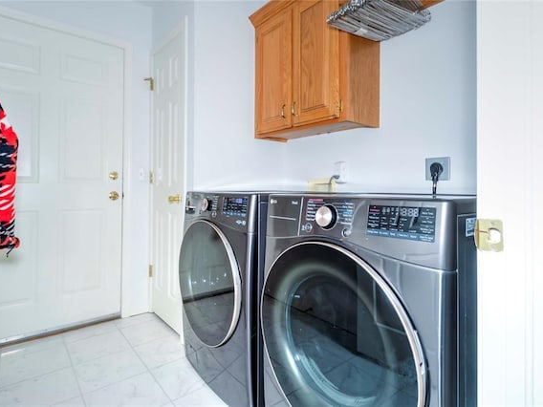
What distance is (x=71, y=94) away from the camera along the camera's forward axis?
2.08 metres

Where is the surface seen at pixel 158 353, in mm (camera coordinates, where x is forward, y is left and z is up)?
(1828, 668, -881)

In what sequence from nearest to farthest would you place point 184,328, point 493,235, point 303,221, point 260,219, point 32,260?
point 493,235 < point 303,221 < point 260,219 < point 184,328 < point 32,260

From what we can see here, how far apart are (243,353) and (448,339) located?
794mm

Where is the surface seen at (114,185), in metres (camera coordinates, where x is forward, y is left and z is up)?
(2.26, 1.15, 0.13)

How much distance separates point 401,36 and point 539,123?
3.73 feet

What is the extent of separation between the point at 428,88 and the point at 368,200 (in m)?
0.91

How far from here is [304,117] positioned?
1660 mm

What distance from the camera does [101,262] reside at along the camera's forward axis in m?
2.22

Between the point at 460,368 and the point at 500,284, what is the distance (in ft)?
0.74

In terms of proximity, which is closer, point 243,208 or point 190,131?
point 243,208

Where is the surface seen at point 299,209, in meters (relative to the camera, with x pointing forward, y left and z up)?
(1.04, -0.09, -0.02)

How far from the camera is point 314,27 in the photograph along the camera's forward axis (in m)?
1.58

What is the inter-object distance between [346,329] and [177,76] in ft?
6.08

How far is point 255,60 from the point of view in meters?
2.04

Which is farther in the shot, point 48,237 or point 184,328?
point 48,237

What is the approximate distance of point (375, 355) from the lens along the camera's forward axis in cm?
80

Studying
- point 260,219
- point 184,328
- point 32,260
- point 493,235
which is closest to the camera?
point 493,235

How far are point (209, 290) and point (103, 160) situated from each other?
1.40 m

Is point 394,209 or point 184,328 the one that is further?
point 184,328

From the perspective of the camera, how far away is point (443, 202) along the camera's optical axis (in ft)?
2.37

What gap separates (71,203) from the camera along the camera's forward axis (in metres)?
2.10

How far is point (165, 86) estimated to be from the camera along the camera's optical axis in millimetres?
2190
